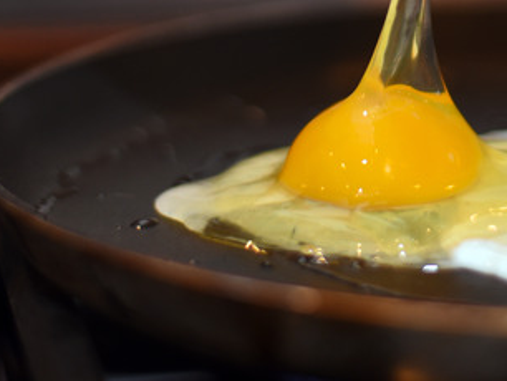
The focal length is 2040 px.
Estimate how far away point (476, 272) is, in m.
0.389
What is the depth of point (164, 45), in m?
0.493
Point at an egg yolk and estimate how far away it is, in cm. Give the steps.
Location: (385, 149)
Edges: (285, 161), (479, 139)
Apparent span = √((479 - 285)² + (161 - 139)²) = 195 px
Physical span ≈ 4.1 cm
Depth = focal length · physical span / apparent span = 2040 · 4.1 / 195 = 42.9 cm
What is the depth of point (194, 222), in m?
0.407
